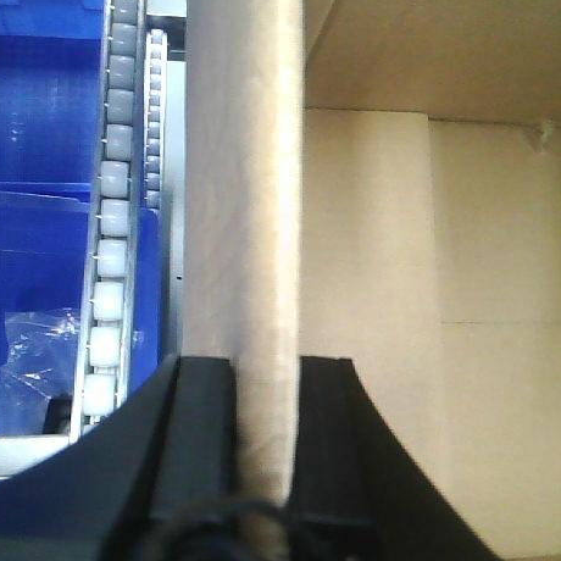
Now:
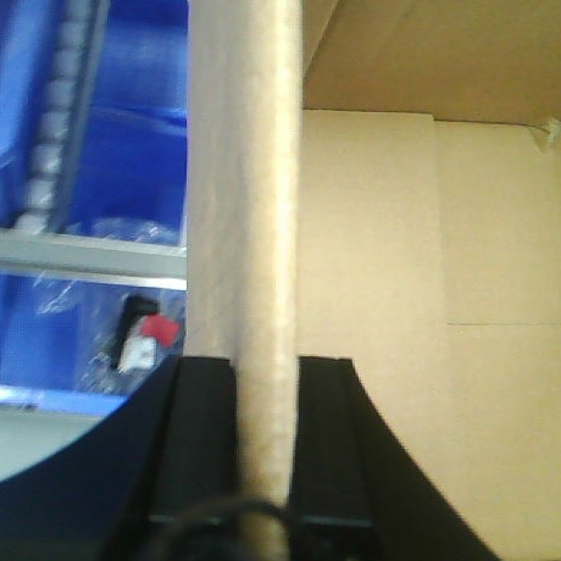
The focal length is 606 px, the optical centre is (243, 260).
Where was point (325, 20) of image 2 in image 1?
[321, 21]
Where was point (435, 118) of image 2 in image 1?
[430, 118]
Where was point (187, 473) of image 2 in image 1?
on the gripper
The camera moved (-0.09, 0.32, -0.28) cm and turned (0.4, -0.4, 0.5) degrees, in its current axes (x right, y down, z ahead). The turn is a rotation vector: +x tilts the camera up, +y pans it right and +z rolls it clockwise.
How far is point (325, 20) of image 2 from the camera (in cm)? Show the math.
In image 1: (321, 21)
Lens distortion: small
With the camera's turn undone = (321, 21) rotated by (-0.4, 0.4, -0.5) degrees = (323, 25)
Parallax in y = 25 − 20 = 5 px, too small to triangulate
Depth by eye ≈ 27.5 cm
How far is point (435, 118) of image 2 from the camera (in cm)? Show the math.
In image 1: (430, 118)
Lens distortion: small
With the camera's turn undone = (430, 118) rotated by (-0.4, 0.4, -0.5) degrees = (433, 121)
Parallax in y = 121 − 118 = 3 px, too small to triangulate
Depth by eye ≈ 36.1 cm
